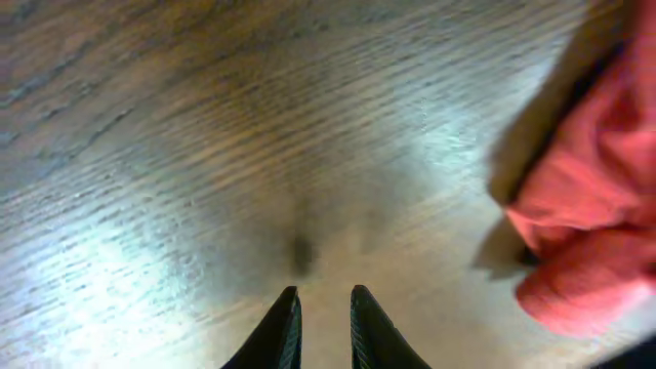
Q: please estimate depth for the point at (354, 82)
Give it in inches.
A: 3 in
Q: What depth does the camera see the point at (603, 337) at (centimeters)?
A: 23 cm
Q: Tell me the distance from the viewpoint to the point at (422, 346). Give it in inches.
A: 6 in
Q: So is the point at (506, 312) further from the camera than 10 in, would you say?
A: No
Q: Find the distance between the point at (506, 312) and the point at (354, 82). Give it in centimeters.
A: 14 cm
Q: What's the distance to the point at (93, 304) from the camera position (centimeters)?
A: 8 cm
